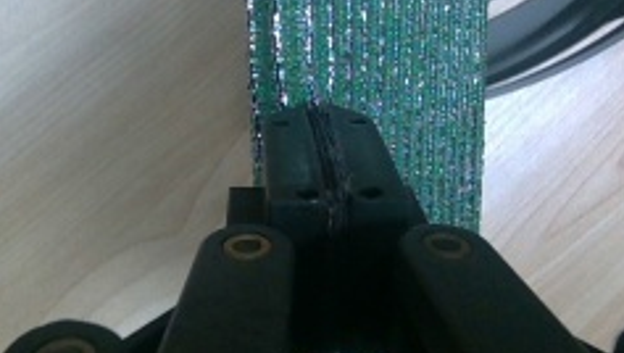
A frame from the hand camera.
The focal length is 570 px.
Can you tell me which is farther away, point x=146, y=243 or point x=551, y=254? -> Point x=551, y=254.
Need the closer of point x=412, y=214 and point x=441, y=48 to the camera. -> Point x=412, y=214.
Say the depth of point x=530, y=59. -> 0.26 metres.
For this image, determine the depth of point x=138, y=225. -> 0.24 metres.
Next, the distance between point x=138, y=225 and point x=412, y=214. -> 0.18 metres.
